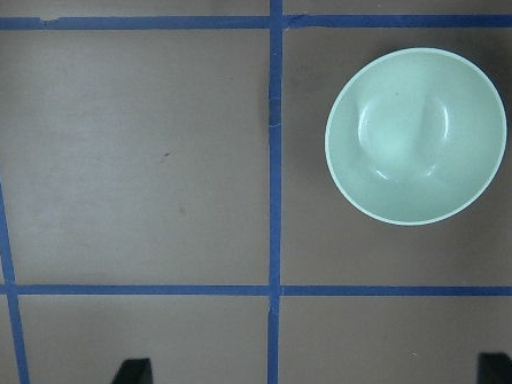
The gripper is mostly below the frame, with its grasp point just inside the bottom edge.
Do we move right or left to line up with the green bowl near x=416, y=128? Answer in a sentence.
In this image, the green bowl sits on the gripper's right.
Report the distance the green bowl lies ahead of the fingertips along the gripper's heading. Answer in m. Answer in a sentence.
For the fingertips to be even with the green bowl, the arm must advance 0.294 m.
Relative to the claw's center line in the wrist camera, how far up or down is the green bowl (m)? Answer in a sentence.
To bring the jaws onto the green bowl vertically in the wrist view, the gripper should travel 0.064 m up.
